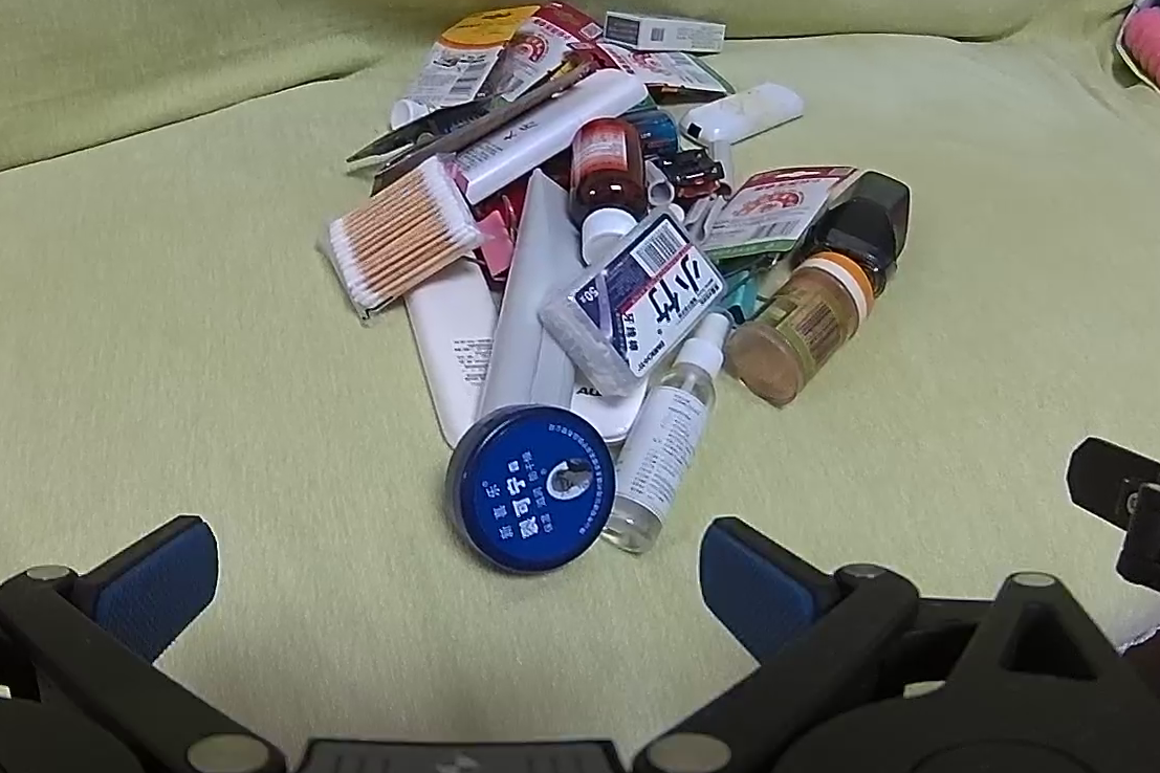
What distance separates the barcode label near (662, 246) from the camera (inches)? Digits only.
14.5
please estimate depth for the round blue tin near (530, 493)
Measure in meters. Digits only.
0.306
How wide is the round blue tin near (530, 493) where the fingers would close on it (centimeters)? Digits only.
7.0
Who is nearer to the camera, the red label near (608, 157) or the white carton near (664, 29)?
red label
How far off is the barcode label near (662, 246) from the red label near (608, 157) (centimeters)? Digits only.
8.7
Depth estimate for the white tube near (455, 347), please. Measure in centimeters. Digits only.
39.1
